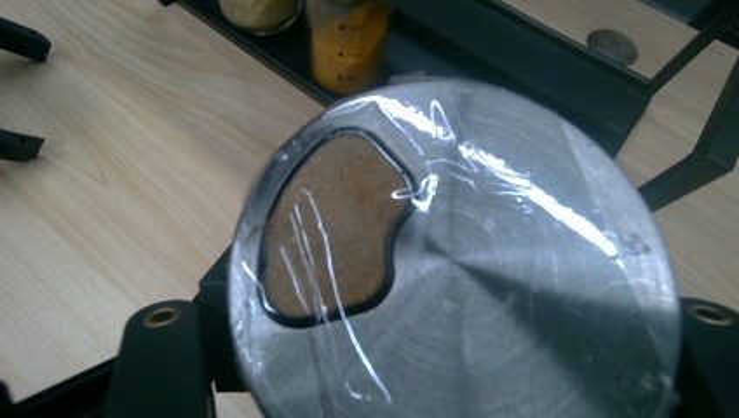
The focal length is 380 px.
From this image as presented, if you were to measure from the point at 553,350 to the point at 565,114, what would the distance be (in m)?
0.293

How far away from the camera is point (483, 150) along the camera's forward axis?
7.2 centimetres

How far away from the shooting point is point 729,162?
143 mm

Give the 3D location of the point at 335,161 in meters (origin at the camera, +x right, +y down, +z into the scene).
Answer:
(-0.007, -0.010, 0.075)

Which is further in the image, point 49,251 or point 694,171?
point 49,251

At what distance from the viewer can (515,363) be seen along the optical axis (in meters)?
0.062

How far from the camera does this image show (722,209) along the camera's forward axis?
0.946 feet

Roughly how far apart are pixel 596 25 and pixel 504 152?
402 millimetres

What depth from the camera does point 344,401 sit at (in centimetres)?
6.1

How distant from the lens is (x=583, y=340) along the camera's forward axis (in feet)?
0.203

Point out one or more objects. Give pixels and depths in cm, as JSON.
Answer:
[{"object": "spice jar", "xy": [454, 253], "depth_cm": 6.8}]

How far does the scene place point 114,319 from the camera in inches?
8.67

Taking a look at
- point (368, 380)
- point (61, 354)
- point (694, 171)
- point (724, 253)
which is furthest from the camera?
point (724, 253)

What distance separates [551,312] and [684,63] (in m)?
0.335

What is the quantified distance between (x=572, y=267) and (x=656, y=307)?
14mm

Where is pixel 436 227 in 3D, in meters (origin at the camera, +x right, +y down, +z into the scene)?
(0.012, 0.003, 0.070)

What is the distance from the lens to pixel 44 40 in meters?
0.284

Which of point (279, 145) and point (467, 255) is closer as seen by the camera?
point (467, 255)
